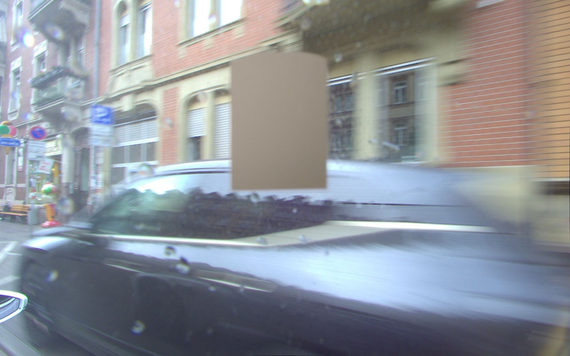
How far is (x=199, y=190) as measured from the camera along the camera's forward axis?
1.99 meters

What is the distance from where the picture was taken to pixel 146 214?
325cm

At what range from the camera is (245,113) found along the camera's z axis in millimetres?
6755

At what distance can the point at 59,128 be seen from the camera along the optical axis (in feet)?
39.6

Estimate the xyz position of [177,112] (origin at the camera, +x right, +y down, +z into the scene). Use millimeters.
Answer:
(-2983, -1898, 8079)

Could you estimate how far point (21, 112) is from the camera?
1464cm

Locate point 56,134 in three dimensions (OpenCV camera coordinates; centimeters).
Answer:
(-947, -195, 1208)

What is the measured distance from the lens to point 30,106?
13988 mm

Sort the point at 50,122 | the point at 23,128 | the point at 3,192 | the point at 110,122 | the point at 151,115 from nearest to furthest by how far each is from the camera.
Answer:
the point at 110,122, the point at 151,115, the point at 50,122, the point at 23,128, the point at 3,192

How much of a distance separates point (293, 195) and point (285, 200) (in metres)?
0.07

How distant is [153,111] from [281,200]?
897 cm

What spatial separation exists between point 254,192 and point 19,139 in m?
17.2

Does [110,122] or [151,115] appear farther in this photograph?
[151,115]

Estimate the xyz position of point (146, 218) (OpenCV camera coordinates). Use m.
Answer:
(-1.57, 0.38, 3.29)

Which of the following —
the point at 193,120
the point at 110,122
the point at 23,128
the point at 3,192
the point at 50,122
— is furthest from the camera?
the point at 3,192

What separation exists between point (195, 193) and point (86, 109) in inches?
457

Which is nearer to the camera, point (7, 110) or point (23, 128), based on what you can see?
point (23, 128)

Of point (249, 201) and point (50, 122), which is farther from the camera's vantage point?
point (50, 122)

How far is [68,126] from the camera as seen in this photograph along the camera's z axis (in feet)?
38.0

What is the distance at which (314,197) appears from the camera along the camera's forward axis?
154 cm

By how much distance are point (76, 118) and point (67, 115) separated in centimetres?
66

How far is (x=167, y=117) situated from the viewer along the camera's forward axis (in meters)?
8.33

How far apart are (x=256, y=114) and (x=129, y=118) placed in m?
6.08
